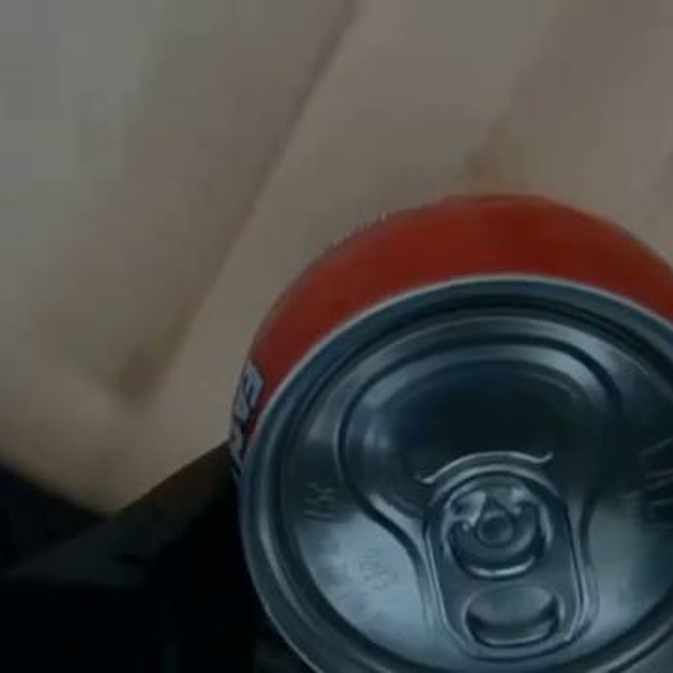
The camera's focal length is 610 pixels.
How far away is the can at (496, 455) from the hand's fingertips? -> 4.8 centimeters.
